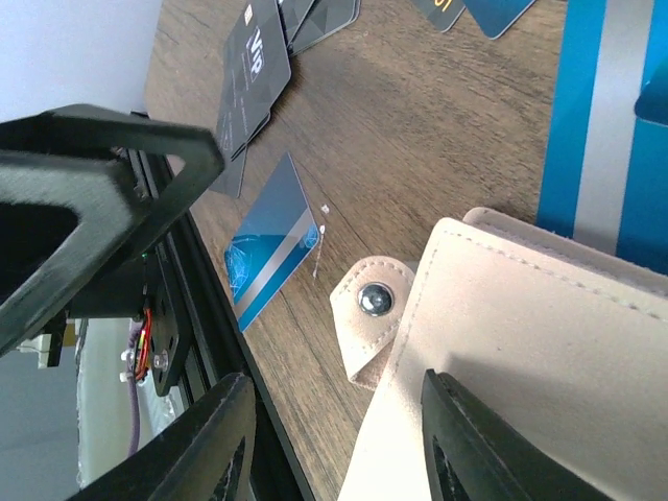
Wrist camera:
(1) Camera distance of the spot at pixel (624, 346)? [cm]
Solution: 6.5
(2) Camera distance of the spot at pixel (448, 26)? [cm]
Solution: 12.2
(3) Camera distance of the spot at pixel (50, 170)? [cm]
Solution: 9.9
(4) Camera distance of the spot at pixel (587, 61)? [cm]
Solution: 9.0
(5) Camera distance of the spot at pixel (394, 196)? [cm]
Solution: 13.6
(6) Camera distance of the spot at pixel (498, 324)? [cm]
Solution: 8.4
